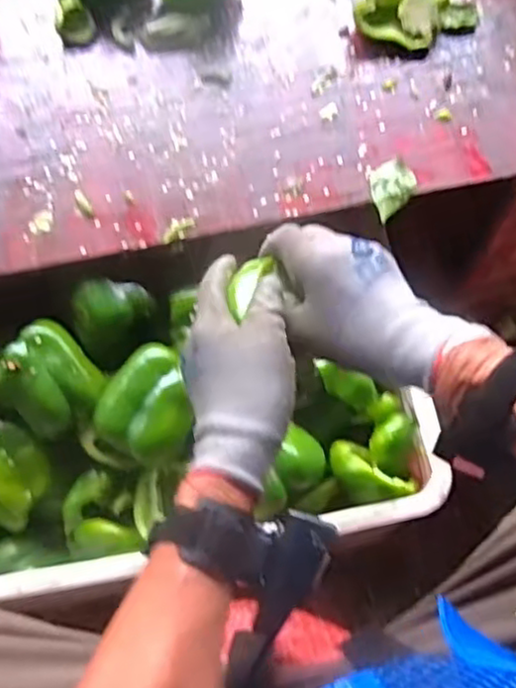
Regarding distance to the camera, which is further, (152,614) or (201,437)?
(201,437)

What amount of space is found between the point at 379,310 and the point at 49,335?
29.9 centimetres

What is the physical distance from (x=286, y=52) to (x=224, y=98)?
0.261 feet

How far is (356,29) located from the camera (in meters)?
0.680

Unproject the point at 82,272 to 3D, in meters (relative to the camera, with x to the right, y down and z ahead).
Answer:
(-0.152, -0.061, 0.616)

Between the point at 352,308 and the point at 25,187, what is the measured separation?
33.6cm

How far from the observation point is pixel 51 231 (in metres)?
0.599

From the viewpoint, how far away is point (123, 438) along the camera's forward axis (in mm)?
568

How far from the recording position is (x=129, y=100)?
65.5cm

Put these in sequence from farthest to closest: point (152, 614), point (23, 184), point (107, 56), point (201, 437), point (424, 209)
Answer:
point (424, 209), point (107, 56), point (23, 184), point (201, 437), point (152, 614)

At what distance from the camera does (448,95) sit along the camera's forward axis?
653 mm

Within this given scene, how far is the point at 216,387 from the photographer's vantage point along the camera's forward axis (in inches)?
16.39

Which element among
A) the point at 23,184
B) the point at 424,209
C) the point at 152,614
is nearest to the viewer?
the point at 152,614

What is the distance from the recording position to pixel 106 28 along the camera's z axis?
26.82 inches

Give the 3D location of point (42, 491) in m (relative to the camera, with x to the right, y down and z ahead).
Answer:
(-0.191, 0.132, 0.624)

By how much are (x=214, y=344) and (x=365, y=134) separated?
308mm

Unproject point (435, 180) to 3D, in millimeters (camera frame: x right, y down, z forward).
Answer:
(157, -143, 619)

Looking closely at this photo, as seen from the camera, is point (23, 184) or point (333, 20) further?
point (333, 20)

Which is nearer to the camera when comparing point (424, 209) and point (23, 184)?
point (23, 184)

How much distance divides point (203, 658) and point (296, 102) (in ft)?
1.595

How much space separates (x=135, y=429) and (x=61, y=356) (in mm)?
92

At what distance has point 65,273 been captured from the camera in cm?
61.4

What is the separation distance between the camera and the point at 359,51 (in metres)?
0.676
